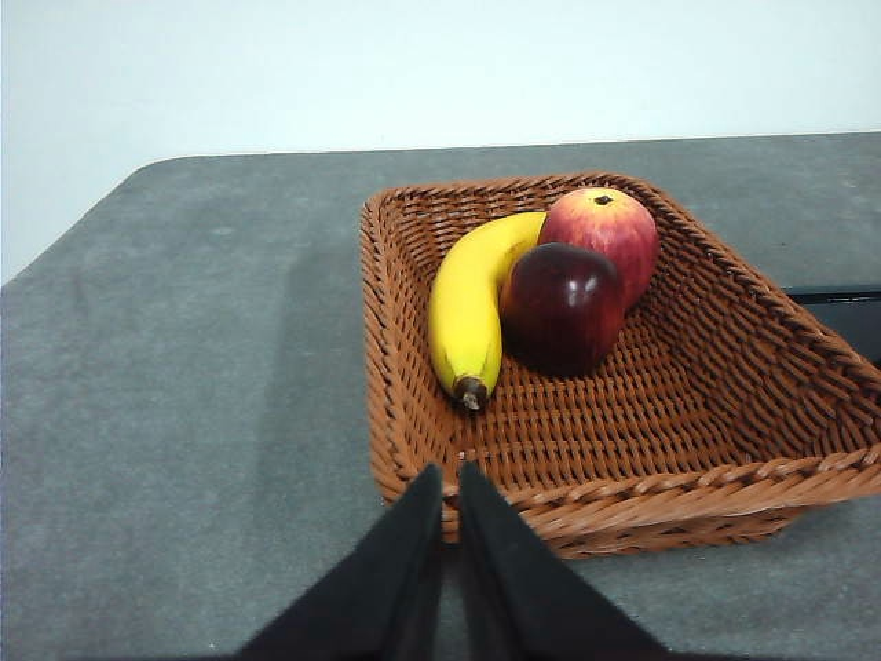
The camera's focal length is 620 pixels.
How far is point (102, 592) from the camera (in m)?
0.236
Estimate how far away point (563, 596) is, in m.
0.076
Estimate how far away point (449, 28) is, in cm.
64.2
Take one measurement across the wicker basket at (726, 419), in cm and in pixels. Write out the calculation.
Actual size ~ 19.1 cm
Edge pixels: (368, 378), (849, 347)
Size in pixels = sqrt((849 - 368)**2 + (378 - 347)**2) = 482 px
